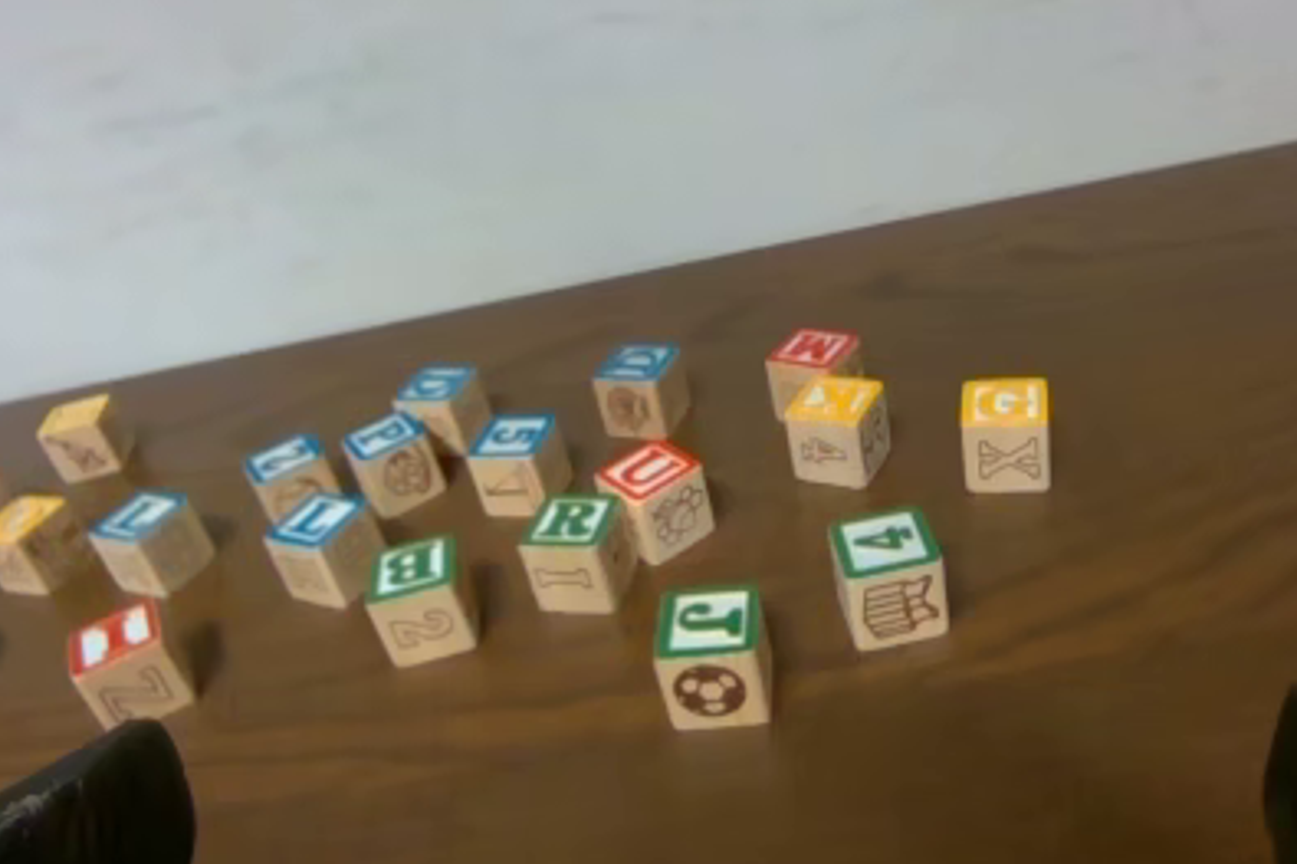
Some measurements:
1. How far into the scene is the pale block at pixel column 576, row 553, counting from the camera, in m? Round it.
approx. 0.36 m
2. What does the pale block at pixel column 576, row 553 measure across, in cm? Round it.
approx. 4 cm
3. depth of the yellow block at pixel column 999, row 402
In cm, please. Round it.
approx. 38 cm
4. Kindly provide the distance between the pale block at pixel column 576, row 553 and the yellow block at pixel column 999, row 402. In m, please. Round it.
approx. 0.16 m
